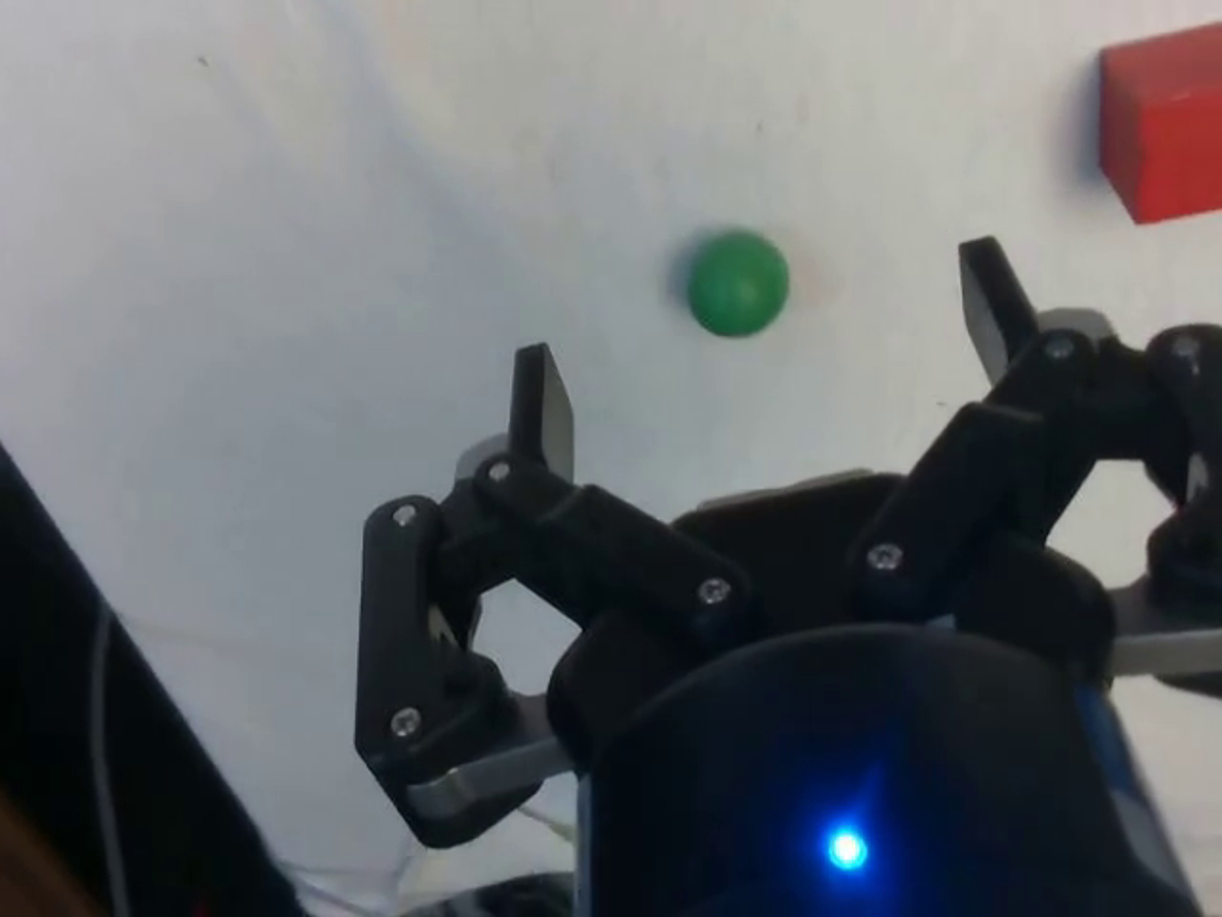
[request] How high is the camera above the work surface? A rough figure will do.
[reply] 43 cm.
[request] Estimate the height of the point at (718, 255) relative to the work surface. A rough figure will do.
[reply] 3 cm.
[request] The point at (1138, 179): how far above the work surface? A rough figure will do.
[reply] 4 cm.
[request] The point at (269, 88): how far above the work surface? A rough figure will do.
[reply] 0 cm.
